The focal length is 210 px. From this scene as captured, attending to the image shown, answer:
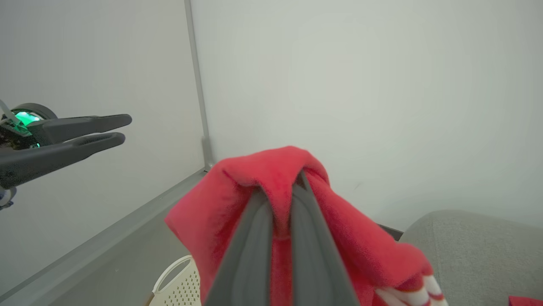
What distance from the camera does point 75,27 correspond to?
1.893 ft

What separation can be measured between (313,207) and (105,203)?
91.1cm

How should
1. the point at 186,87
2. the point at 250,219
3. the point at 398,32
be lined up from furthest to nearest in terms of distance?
1. the point at 186,87
2. the point at 398,32
3. the point at 250,219

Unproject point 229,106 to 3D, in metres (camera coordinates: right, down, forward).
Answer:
(-0.193, -0.290, 0.975)

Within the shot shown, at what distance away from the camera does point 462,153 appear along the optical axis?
603 mm

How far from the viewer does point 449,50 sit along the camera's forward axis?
52.2 cm

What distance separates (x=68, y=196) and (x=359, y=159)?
98.4 centimetres

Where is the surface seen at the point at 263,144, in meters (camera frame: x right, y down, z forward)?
(-0.037, -0.112, 0.966)

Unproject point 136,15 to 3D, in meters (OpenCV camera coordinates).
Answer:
(-0.468, -0.531, 0.711)

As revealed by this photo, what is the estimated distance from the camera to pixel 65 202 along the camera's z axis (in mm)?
641

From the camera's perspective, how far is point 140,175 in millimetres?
842

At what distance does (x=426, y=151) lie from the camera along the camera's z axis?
0.650 metres

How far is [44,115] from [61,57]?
616mm

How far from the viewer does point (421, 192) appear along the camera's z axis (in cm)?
70.7

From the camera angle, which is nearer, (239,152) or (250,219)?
(250,219)

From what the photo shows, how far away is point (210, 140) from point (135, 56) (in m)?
0.487

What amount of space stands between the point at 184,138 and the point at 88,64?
447 mm

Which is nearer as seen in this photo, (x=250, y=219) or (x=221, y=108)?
(x=250, y=219)

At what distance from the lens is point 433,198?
0.697 m

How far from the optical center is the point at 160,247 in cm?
82.0

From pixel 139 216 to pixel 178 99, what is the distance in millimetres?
535

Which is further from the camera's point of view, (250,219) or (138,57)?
(138,57)

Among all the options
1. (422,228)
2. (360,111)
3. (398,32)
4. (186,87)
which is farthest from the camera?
(186,87)
